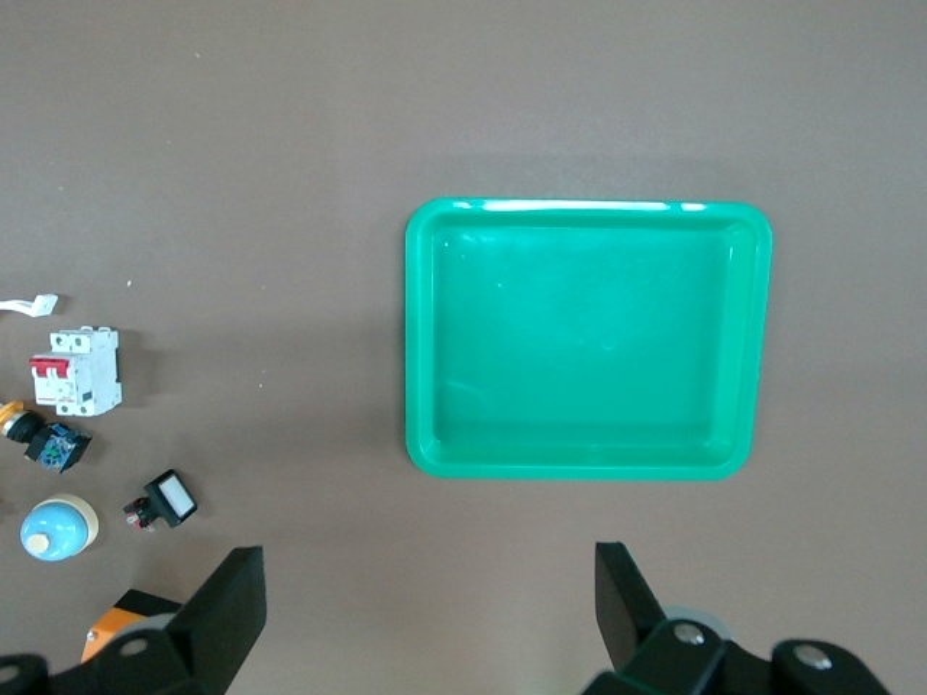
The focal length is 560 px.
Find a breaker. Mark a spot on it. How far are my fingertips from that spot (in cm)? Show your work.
Where the fingertips would meet: pixel (430, 553), depth ≈ 16.4 cm
Breaker: pixel (76, 375), depth ≈ 48.9 cm
Ahead = object depth − fingertip depth = 48.9 − 16.4 = 32.5 cm
Right of the fingertips ≈ -33.4 cm
Down from the fingertips ≈ -3.7 cm
Straight-line distance = √(ahead² + right² + down²) = √(32.5² + (-33.4)² + (-3.7)²) = 46.7 cm
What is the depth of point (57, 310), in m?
0.542
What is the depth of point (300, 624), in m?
0.602
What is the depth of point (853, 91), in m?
0.503
